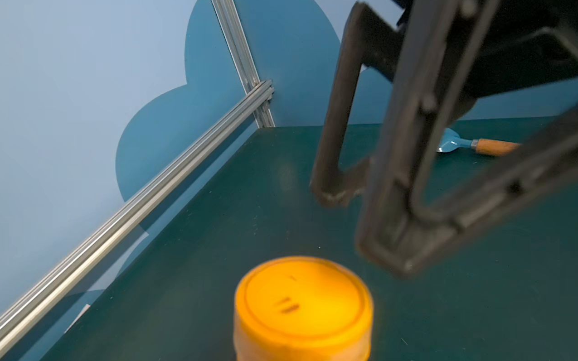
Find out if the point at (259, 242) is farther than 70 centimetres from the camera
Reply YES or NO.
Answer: NO
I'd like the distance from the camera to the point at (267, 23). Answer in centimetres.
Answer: 66.5 centimetres
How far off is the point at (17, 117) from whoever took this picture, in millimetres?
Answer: 407 millimetres
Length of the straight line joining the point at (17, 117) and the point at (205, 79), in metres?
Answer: 0.323 metres
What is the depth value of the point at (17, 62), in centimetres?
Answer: 40.2 centimetres
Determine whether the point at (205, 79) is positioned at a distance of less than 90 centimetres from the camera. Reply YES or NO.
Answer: YES
